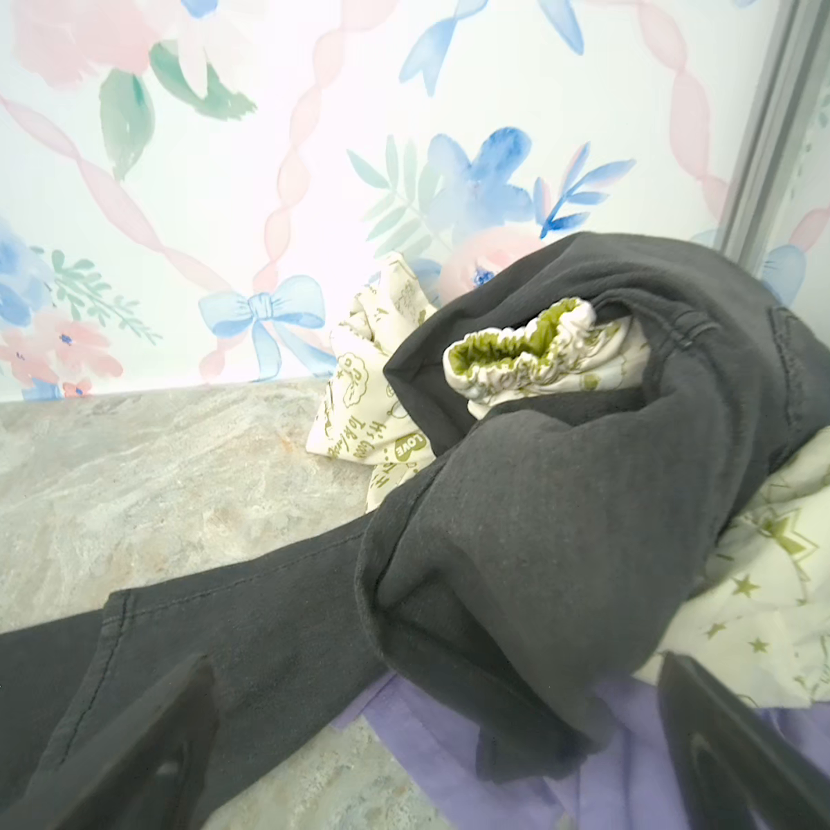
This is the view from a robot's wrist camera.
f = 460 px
(1) Where does the cloth at (x=414, y=741) lie vertically with respect to the gripper's line of approach, according to the wrist camera, in cm? Count up as positive.
Solution: -19.0
(2) How much do the fingers need to go left or right to get in line with the dark grey trousers at (x=528, y=538), in cm? Use signs: + is right.
Solution: 3.0
(3) left/right distance from the fingertips to the cloth at (x=414, y=741)
Report lengths in cm. Count right as positive.
Solution: -1.3
(4) Going 6cm along the direction the fingers point: short of the cloth at (x=414, y=741) still?
Solution: Yes
(5) Along the gripper's pointing direction, would the dark grey trousers at (x=528, y=538) lie beyond a 3.3cm advance?
Solution: Yes
